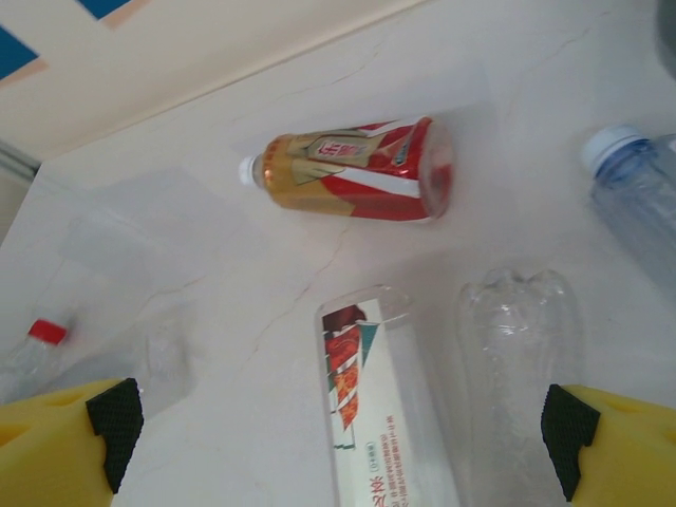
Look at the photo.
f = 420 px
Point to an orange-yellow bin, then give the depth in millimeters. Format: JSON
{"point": null, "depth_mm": null}
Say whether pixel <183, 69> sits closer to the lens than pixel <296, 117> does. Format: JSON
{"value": false}
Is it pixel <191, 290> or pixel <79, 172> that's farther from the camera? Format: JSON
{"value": "pixel <79, 172>"}
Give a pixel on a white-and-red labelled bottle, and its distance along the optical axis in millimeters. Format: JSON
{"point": [370, 412], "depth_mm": 205}
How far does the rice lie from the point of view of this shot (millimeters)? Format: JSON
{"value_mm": null}
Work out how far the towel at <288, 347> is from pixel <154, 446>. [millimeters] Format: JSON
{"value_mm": null}
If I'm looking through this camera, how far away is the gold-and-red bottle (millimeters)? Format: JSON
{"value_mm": 284}
